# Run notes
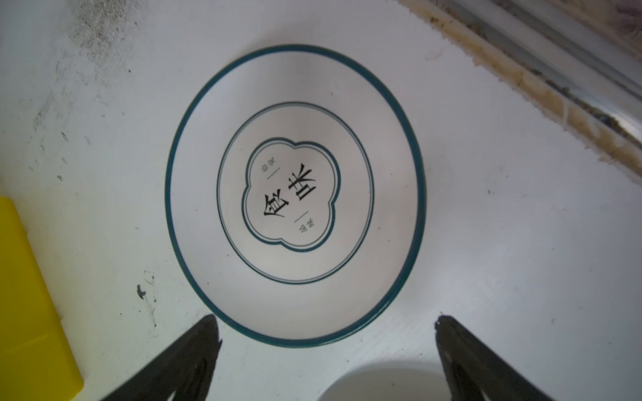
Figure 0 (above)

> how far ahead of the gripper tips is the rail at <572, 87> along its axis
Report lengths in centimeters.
The rail at <572, 87> is 8.3 cm ahead.
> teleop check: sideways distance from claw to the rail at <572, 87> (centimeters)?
Roughly 14.8 cm to the right.
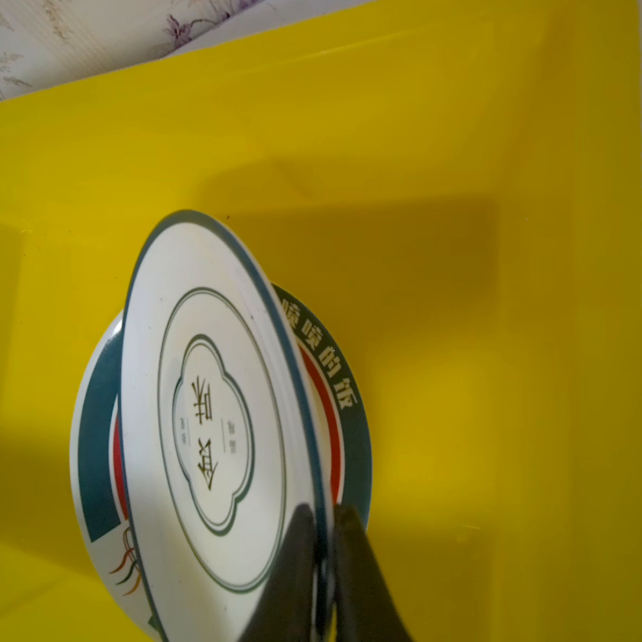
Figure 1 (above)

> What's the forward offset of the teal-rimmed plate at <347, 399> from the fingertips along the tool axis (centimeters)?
5.8 cm ahead.
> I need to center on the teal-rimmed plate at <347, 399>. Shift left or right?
Right, judging by the image.
